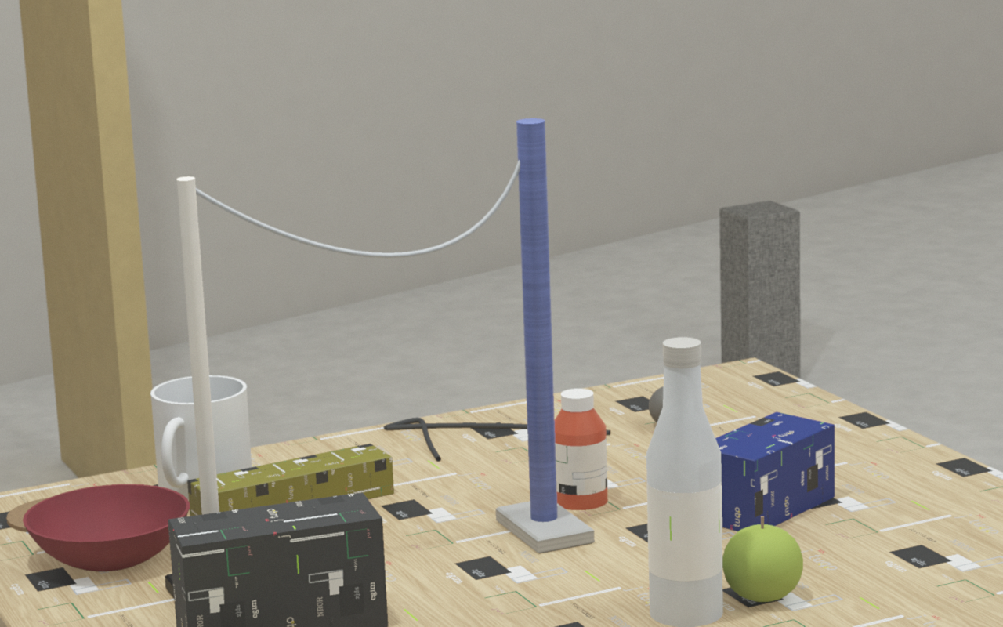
Order the mug located at (182, 429) and the bottle located at (684, 498) by distance to the camera: which is closest?
A: the bottle B: the mug
A
Please report the distance between the lens and the surface at (783, 587).
A: 1.16 metres B: 1.91 metres C: 0.43 metres D: 0.70 metres
B
Depth reading at the box located at (281, 566)?
A: 1.87 metres B: 0.29 metres C: 0.54 metres D: 1.00 metres
A
What is the depth value of the surface at (161, 498)?
A: 4.31 metres B: 2.13 metres
B
depth of the surface at (523, 294)
A: 5.07 metres B: 8.00 metres C: 3.22 metres D: 2.04 metres
D
I'd like the distance from the camera to the surface at (972, 478).
A: 4.63 metres B: 2.20 metres
B
Which is the more distant of the surface at (597, 259) and the surface at (824, 562)?
A: the surface at (824, 562) B: the surface at (597, 259)
B
